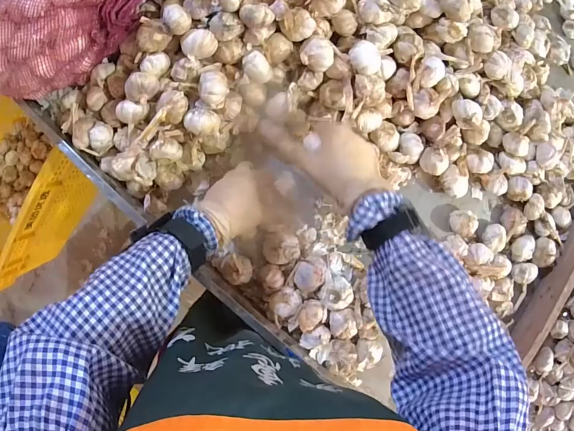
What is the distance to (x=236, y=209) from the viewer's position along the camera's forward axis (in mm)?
435

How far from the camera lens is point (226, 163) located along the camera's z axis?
1.838ft

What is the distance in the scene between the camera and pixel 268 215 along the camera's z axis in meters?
0.53

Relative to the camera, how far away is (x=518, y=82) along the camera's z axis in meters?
0.50

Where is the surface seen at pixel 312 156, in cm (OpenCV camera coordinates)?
(3.0, -7.2, 45.0)

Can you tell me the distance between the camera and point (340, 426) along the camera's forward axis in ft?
0.74

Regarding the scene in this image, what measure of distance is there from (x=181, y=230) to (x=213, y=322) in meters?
0.17

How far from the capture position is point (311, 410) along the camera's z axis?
0.24 meters

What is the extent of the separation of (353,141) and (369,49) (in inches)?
5.67

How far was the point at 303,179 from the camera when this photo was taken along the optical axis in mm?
548

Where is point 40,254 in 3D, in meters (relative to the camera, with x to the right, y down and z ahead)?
(-0.756, 0.092, 0.966)

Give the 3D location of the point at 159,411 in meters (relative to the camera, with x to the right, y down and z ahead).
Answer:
(-0.087, 0.129, 0.216)

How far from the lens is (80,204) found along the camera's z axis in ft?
3.29

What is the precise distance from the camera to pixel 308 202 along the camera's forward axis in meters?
0.56

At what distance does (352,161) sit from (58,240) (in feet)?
3.40

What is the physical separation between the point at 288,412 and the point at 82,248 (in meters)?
1.66
